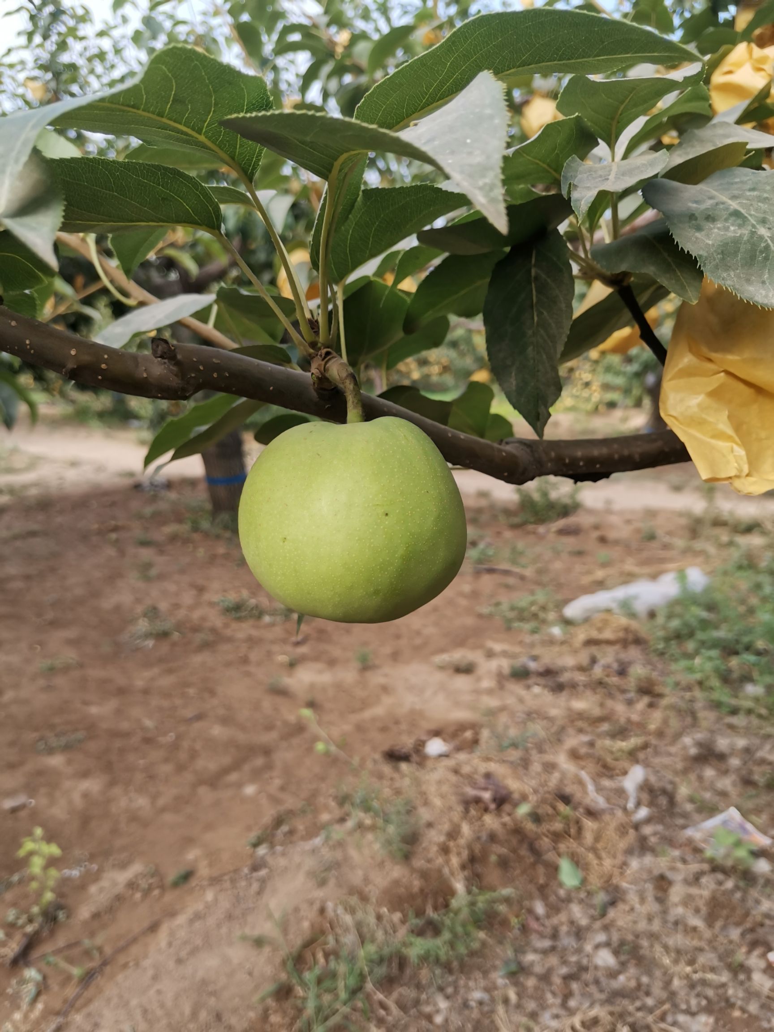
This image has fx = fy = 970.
farther of the tree branch @ column 642, row 323 and the green leaf @ column 513, row 58 - The tree branch
distance from the green leaf @ column 513, row 58 to the tree branch @ column 642, row 323 - 16.0 cm
dist the spot at column 83, row 167 to the green pear @ column 353, row 521 - 15.7 cm
camera range to the green pear @ column 353, row 521 - 36.4 cm
